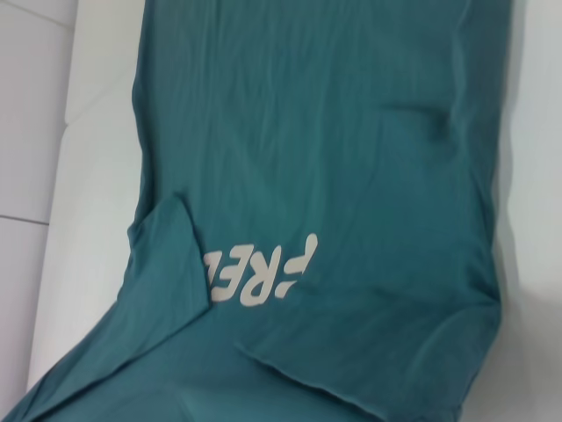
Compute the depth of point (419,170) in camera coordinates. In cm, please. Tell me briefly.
33 centimetres from the camera.
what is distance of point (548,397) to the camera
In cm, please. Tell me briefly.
About 25 centimetres.
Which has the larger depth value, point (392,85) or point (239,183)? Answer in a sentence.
The farther one is point (239,183).
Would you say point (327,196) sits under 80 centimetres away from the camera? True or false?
True
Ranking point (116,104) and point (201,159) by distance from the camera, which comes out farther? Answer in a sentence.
The farther one is point (116,104).
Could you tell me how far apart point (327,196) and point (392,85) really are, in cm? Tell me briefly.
roughly 9 centimetres
